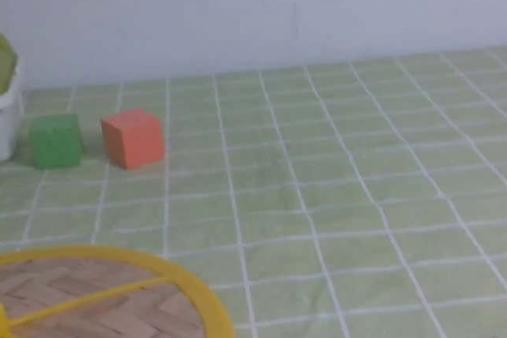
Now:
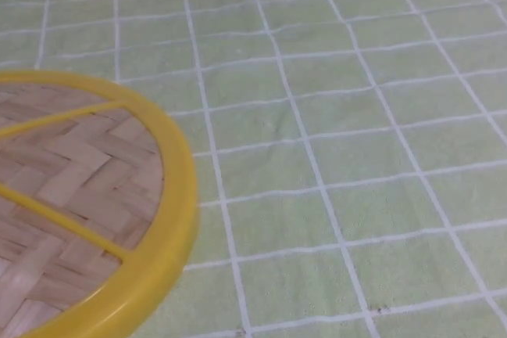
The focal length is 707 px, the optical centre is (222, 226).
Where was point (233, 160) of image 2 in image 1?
[271, 333]
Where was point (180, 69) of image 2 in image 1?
[223, 245]
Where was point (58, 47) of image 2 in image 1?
[112, 222]
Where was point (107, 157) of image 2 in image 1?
[154, 331]
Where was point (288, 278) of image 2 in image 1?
out of view
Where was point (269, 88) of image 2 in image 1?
[306, 265]
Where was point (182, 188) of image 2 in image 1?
out of view
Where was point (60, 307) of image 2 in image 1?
out of view
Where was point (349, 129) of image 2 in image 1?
[382, 306]
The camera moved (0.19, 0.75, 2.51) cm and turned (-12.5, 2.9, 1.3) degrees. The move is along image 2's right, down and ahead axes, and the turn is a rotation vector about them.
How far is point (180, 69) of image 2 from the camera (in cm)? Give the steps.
In image 1: (223, 245)
Lens distortion: small
Corrected for the turn = (223, 245) rotated by (12.5, -2.9, -1.3) degrees = (185, 89)
Parallax in y = 89 − 69 = 20 px
Pixels from centre = 89 − 226 = -137 px
Depth = (focal length × move down − pixels from centre × move ahead) / parallax = (707 × 0.75 − (-137) × 2.51) / 20 = (530.25 − (-343.87)) / 20 = 874.12 / 20 = 43.7 cm
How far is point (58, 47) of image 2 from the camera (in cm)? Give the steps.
In image 1: (112, 222)
Lens distortion: small
Corrected for the turn = (112, 222) rotated by (12.5, -2.9, -1.3) degrees = (70, 67)
Parallax in y = 67 − 47 = 20 px
Pixels from centre = 67 − 226 = -159 px
Depth = (focal length × move down − pixels from centre × move ahead) / parallax = (707 × 0.75 − (-159) × 2.51) / 20 = (530.25 − (-399.09)) / 20 = 929.34 / 20 = 46.5 cm
